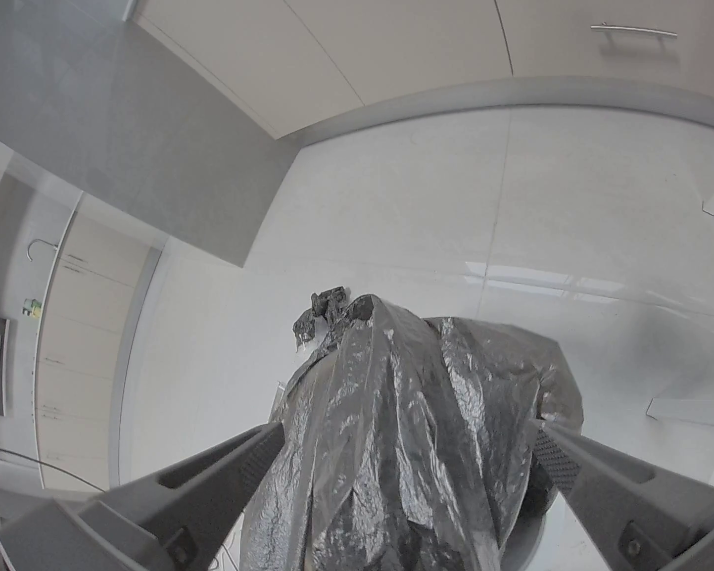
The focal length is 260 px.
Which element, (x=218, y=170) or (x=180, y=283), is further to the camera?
(x=180, y=283)

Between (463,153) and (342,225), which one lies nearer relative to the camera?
(463,153)

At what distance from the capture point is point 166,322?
4.153ft

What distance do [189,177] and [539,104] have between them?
955 millimetres

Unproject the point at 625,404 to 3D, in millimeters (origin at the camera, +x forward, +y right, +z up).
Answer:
(209, 358, -162)

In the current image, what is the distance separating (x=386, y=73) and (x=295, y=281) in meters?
0.553

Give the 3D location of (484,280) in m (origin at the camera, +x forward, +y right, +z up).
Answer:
(0.393, 0.212, 0.009)

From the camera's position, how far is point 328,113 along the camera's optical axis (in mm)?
674

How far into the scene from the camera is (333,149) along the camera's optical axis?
81.6cm

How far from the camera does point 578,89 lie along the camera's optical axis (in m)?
0.336

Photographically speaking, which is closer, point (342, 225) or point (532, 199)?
point (532, 199)

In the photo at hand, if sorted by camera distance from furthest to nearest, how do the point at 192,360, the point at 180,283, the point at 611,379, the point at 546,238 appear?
the point at 180,283
the point at 192,360
the point at 546,238
the point at 611,379

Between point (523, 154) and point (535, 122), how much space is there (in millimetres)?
109

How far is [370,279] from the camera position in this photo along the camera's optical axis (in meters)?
0.534

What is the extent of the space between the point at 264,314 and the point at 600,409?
2.516 feet

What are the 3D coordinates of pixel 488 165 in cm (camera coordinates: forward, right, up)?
(46.1, 26.5, 25.5)

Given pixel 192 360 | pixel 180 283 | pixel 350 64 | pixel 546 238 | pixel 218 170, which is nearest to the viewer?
pixel 546 238

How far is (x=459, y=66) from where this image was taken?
403 millimetres

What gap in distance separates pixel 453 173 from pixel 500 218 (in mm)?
161

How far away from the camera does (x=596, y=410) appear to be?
0.759ft

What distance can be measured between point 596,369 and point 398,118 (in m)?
0.779

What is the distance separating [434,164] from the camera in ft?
1.789

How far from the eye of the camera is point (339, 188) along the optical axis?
2.332ft
